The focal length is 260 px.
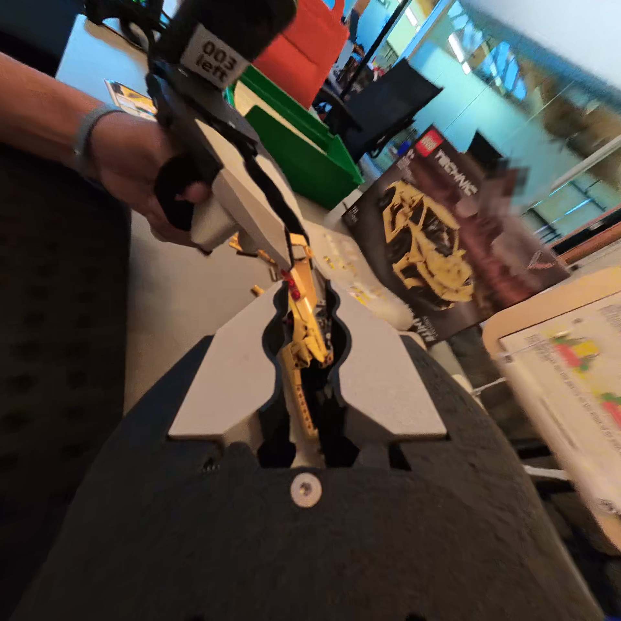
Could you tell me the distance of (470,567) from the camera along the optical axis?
0.041m

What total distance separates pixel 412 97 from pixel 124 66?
3.910 ft

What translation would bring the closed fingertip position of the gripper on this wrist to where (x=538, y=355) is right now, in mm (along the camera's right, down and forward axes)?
(349, 85, 246)

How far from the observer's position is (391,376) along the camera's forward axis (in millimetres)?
78

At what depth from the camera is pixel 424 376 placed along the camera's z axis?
0.078 m

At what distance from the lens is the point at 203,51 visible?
17.3cm

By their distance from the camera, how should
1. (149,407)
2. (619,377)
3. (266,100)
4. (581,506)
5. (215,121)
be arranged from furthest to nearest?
(581,506) > (266,100) > (619,377) > (215,121) > (149,407)

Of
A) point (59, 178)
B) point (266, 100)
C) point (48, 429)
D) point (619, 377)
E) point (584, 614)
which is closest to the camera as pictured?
point (584, 614)

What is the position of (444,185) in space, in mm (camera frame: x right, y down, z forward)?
(265, -247, 514)

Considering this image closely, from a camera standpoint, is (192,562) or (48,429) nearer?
(192,562)

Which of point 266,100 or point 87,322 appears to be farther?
point 266,100

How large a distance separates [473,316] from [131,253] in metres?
0.538

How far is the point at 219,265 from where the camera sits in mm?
324

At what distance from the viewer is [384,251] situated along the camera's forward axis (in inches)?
23.50

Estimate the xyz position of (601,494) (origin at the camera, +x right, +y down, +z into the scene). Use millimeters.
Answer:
(352, 222, 316)

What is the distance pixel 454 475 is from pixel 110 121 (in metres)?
0.278

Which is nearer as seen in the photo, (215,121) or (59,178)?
(215,121)

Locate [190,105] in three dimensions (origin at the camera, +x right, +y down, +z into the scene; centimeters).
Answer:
(-7.4, -12.6, 16.1)

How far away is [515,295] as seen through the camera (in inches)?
17.64

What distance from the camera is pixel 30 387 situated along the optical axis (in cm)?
15.2

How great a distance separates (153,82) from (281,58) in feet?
3.046

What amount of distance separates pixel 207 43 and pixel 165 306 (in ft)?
0.663

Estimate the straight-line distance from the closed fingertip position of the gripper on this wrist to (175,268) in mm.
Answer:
197

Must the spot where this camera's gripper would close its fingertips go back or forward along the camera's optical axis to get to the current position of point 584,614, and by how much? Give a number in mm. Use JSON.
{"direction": "back", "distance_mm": 113}

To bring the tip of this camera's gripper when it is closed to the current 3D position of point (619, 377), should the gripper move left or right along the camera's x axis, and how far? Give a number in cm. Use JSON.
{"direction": "right", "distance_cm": 41.9}

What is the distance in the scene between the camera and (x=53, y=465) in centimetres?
14.1

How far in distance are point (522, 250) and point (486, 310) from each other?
11.3cm
